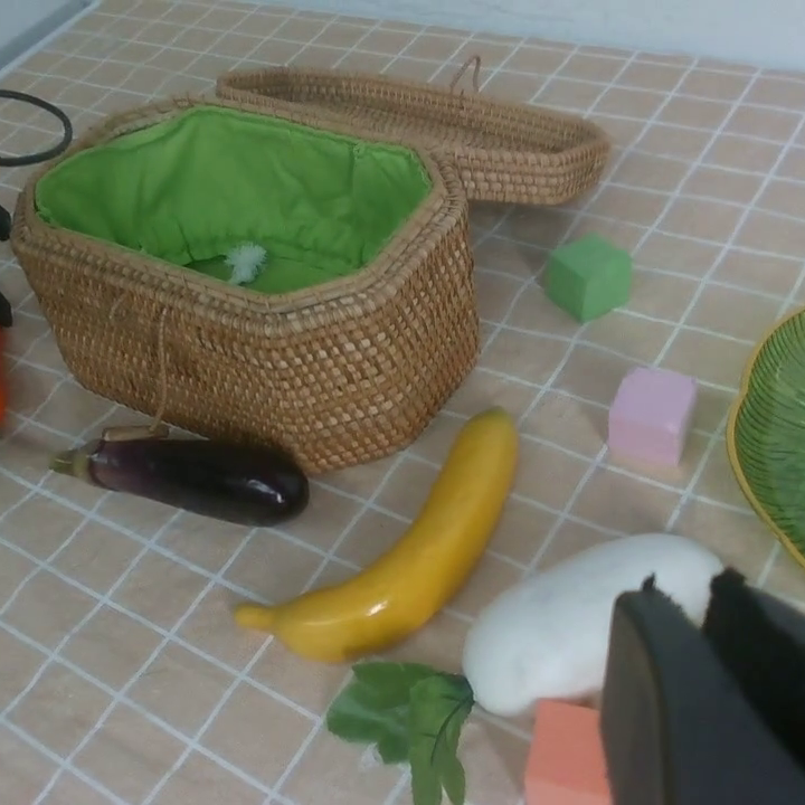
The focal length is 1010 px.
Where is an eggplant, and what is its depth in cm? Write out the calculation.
Pixel: (231, 482)
Edges: (176, 506), (186, 438)
Apparent size = √((186 − 176)² + (506 − 438)²) = 69 px
True size ≈ 3.9 cm
Depth = focal length × true size / apparent size = 1010 × 3.9 / 69 = 57.1 cm
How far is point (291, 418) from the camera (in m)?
0.544
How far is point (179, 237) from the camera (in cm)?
68.3
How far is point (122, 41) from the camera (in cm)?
106.3
